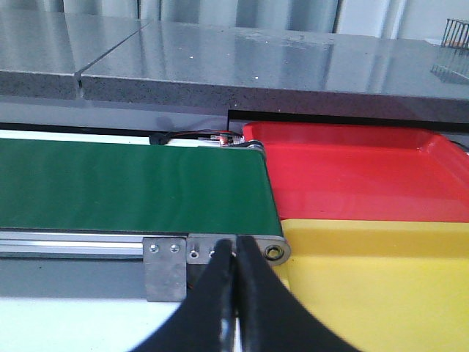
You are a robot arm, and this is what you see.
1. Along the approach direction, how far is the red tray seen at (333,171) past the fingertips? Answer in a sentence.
It's 393 mm.
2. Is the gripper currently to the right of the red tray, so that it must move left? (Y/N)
N
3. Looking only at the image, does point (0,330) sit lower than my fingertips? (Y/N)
Y.
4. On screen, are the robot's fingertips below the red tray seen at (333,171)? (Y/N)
Y.
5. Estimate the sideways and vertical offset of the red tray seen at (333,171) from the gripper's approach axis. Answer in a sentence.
Move 147 mm right and 120 mm down.
